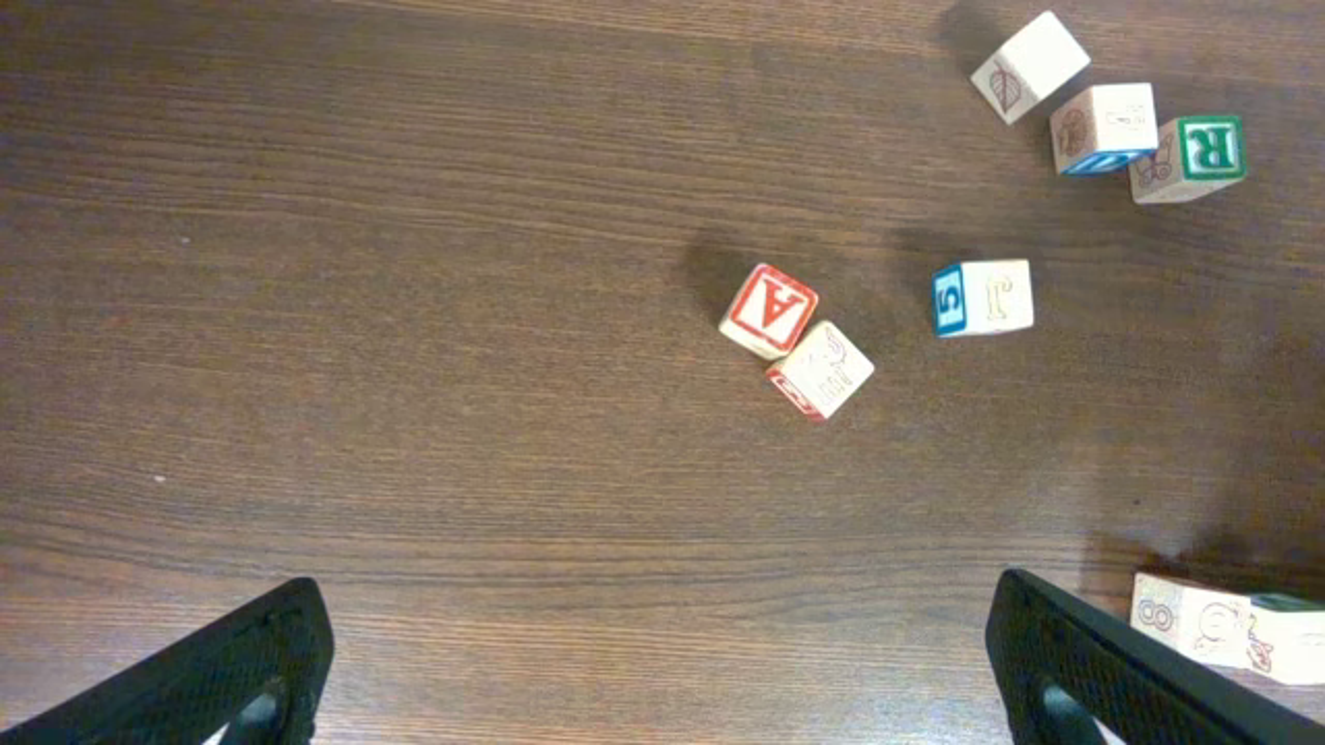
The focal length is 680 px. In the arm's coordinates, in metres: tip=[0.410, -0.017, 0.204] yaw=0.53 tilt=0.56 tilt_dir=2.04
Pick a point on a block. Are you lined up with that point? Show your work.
Block: pixel (1042, 54)
Going straight down, the gripper lands at: (640, 495)
Error right in the image ~ 0.177 m
Error up in the image ~ 0.202 m
Image right, in the arm's axes = (cos(yaw), sin(yaw)) = (cos(0.53), sin(0.53)) = (0.863, 0.506)
Image up, in the arm's axes = (-sin(yaw), cos(yaw)) = (-0.506, 0.863)
Move = error right * image right + error up * image up = 0.177 * (0.863, 0.506) + 0.202 * (-0.506, 0.863) = (0.051, 0.264) m
New position = tip + move = (0.410, -0.017) + (0.051, 0.264) = (0.461, 0.247) m
Distance to move = sqrt(0.051**2 + 0.264**2) = 0.269 m
Lined up (within 0.02 m)? 0.269 >= 0.02, so no
